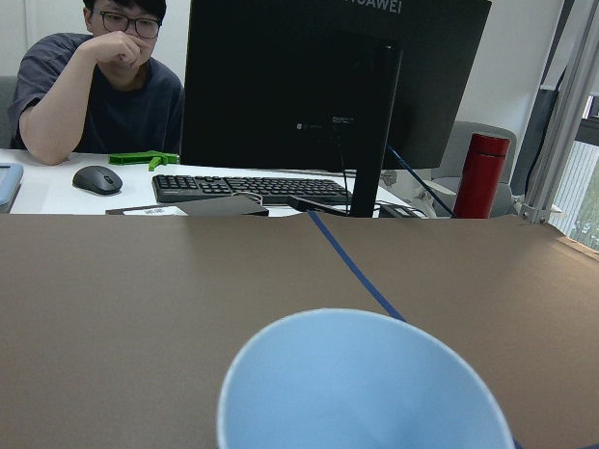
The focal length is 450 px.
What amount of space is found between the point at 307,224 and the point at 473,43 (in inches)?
19.18

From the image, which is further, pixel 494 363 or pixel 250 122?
pixel 250 122

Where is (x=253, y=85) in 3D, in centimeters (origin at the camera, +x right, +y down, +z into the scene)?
(-6.6, -19.9, 63.4)

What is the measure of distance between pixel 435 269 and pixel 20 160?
929 mm

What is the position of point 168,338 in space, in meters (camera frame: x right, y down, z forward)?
(-0.095, 0.083, 0.323)

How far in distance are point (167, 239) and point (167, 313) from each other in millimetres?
141

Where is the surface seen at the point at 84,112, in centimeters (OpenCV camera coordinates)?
(-47.2, -24.7, 97.6)

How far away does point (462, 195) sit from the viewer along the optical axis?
770 millimetres

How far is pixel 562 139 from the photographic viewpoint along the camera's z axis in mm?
651

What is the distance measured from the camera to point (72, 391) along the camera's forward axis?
0.265 m

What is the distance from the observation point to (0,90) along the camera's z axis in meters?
1.199

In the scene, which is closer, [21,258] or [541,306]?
[21,258]

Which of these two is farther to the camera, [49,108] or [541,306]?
[49,108]

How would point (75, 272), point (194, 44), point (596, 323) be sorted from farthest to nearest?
point (194, 44) > point (596, 323) > point (75, 272)

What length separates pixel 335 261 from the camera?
48.2 cm

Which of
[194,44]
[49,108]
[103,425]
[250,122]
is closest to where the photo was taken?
[103,425]

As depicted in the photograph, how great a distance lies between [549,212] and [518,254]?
17.4 centimetres

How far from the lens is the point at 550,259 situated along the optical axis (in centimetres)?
57.6

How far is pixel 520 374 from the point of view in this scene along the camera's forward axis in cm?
33.9

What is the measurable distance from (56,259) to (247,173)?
70.1cm

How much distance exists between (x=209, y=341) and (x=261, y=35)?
1.474ft

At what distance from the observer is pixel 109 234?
468 millimetres

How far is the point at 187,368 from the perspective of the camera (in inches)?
11.69
